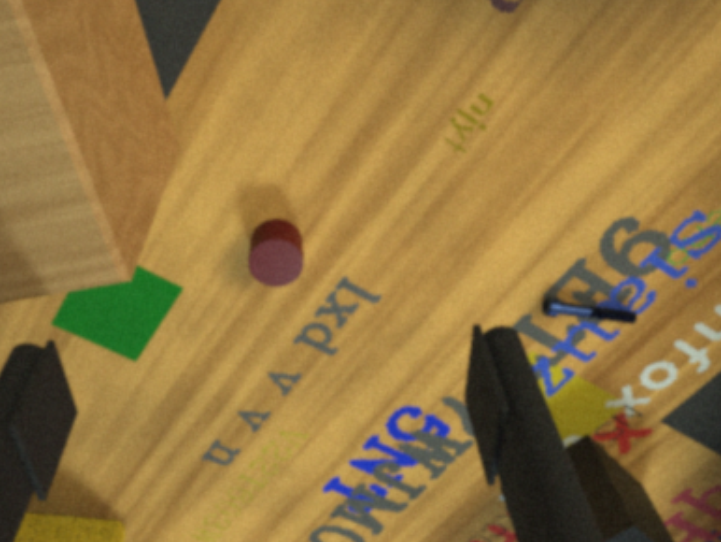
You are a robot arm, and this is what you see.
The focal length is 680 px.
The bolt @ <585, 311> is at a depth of 20.8 centimetres.
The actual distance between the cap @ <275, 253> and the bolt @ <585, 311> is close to 9.6 centimetres.
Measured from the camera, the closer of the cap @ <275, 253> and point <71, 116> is point <71, 116>.
